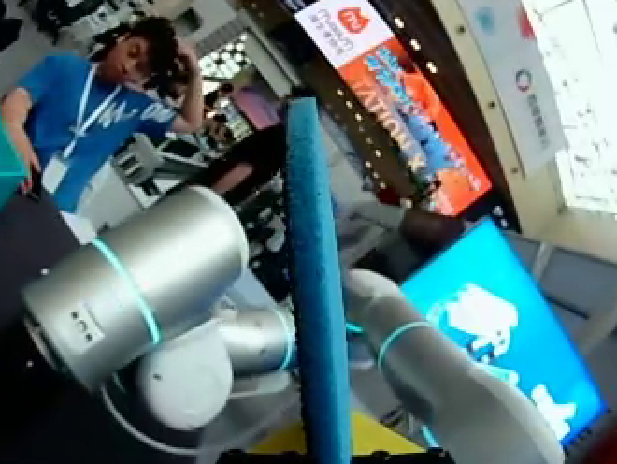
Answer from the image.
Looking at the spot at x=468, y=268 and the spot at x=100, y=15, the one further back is the spot at x=100, y=15.
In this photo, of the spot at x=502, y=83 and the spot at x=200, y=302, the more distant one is the spot at x=502, y=83.
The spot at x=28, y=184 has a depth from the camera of 0.79 metres.
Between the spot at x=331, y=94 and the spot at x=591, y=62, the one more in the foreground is the spot at x=591, y=62.
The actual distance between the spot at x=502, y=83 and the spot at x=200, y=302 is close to 7.54 metres.
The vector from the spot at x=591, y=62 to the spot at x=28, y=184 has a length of 7.69 metres.
